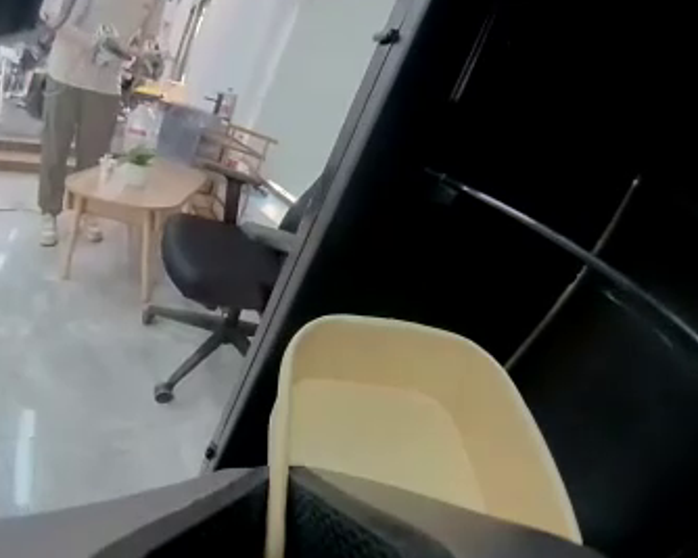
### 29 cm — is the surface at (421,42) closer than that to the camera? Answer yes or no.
yes

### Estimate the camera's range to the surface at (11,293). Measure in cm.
83.0 cm

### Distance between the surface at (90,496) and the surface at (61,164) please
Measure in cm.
153.4 cm

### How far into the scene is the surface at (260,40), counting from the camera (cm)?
201.3 cm

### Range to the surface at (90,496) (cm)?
49.6 cm

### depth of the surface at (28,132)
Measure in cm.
212.0 cm

